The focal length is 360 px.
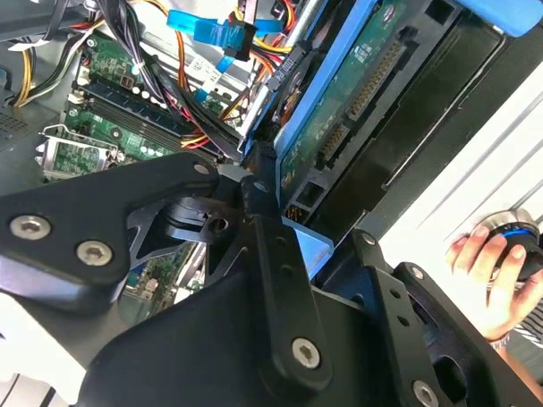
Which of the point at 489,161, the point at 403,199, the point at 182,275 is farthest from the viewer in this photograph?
the point at 489,161

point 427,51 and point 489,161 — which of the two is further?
point 489,161

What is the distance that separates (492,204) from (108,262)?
0.446 metres

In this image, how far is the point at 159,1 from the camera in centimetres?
29.9

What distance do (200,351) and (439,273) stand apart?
0.470m

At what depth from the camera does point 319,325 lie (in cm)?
7.1

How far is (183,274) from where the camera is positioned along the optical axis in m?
0.354

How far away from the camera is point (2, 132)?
29.2cm

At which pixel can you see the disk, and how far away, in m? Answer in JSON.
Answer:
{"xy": [347, 94], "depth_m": 0.109}

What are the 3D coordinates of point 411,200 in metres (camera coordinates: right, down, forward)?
(0.080, -0.002, 0.202)

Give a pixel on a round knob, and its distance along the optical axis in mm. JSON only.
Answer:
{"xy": [512, 229], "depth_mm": 395}

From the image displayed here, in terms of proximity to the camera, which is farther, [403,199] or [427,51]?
[403,199]

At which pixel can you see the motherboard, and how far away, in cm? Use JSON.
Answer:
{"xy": [111, 121], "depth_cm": 33.8}

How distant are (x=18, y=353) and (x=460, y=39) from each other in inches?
4.95

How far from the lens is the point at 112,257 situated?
0.218ft

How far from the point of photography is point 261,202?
0.365 ft

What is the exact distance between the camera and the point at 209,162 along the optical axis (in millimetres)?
114

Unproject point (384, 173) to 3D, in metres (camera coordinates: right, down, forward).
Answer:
(0.037, -0.010, 0.116)

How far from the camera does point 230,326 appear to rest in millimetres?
69

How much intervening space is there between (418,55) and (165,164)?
3.03 inches
